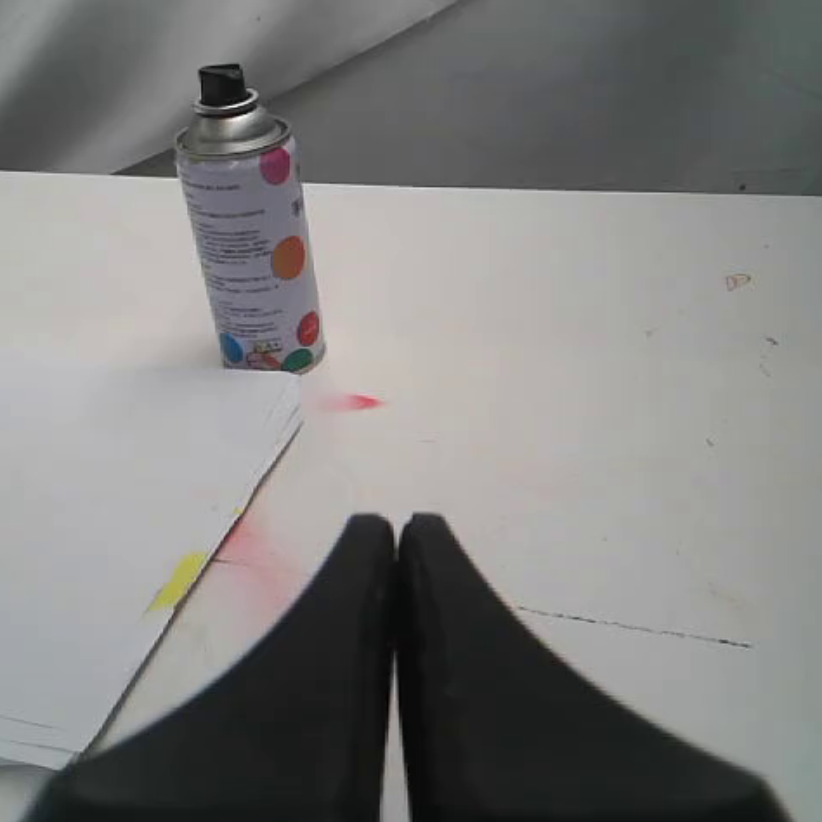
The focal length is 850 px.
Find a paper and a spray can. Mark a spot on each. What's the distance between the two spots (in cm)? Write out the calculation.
Paper: pixel (23, 522), depth ≈ 39.2 cm
Spray can: pixel (250, 243), depth ≈ 42.9 cm
Offset in the image plane ≈ 16.5 cm
Depth offset = 42.9 - 39.2 = 3.7 cm
Distance = √(offset in the image plane² + depth offset²) = √(16.5² + 3.7²) = 16.9 cm
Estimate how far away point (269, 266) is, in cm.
44.0
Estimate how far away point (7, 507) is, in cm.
40.2
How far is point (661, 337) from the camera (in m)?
0.48
